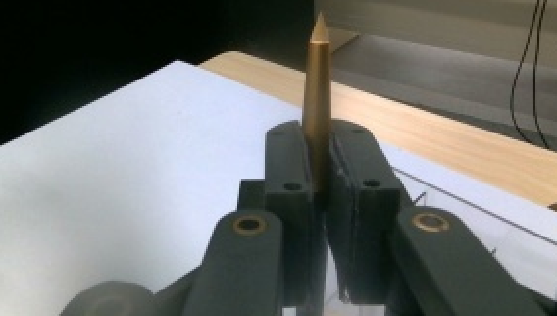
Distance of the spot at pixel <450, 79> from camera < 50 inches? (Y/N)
N.
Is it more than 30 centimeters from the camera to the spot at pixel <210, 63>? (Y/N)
Y.
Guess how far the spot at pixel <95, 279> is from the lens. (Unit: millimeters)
341 millimeters.
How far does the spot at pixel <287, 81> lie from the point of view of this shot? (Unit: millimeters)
601 millimeters.
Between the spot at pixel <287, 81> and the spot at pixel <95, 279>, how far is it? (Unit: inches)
14.4 inches.
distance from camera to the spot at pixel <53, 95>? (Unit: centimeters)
91.5 centimeters.
